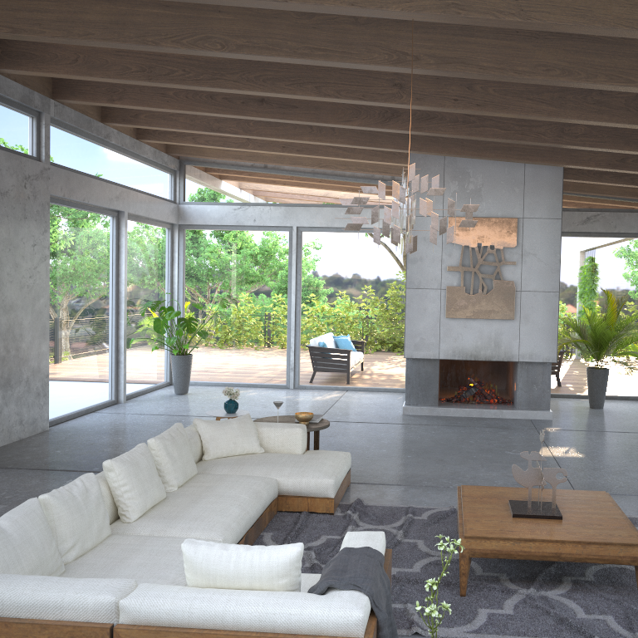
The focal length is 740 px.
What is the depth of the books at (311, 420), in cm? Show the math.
Endpoints: (295, 418), (323, 419)
True span ≈ 27.0 cm
Span in the image = sqrt((323 - 295)^2 + (419 - 418)^2) = 28 px
Distance from the camera = focal length * true span / span in the image = 740 * 27.0 / 28 = 713.6 cm
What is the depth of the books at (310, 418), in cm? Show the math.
Endpoints: (294, 417), (322, 417)
True span ≈ 26.4 cm
Span in the image = 322 - 294 = 28 px
Distance from the camera = focal length * true span / span in the image = 740 * 26.4 / 28 = 697.7 cm
